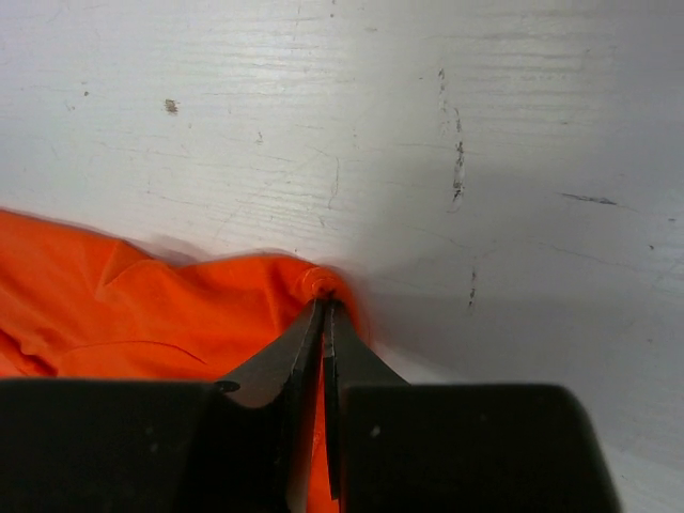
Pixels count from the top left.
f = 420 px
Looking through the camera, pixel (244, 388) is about 0.073 m away.
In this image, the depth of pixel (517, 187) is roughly 0.104 m.
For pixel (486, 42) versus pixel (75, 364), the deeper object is pixel (75, 364).
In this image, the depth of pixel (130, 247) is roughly 0.209 m.
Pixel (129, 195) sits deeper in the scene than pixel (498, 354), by 0.070 m.
